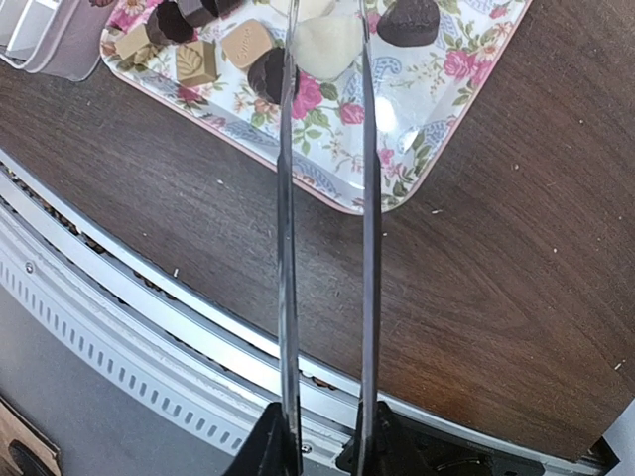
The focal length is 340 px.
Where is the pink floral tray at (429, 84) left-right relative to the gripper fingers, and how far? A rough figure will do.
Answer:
Right by 2 in
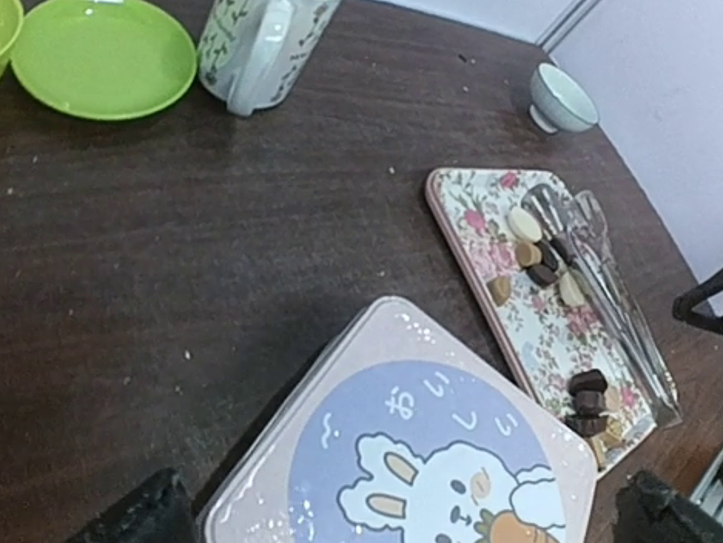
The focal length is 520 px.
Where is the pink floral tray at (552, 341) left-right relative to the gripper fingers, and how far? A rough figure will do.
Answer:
Right by 5 in
